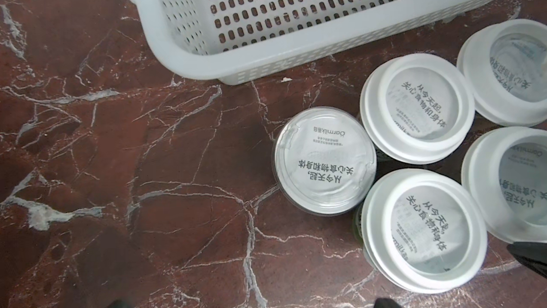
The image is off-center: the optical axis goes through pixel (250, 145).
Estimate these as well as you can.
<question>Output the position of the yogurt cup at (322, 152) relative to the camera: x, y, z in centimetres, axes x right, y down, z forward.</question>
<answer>(5.1, 0.4, 20.8)</answer>
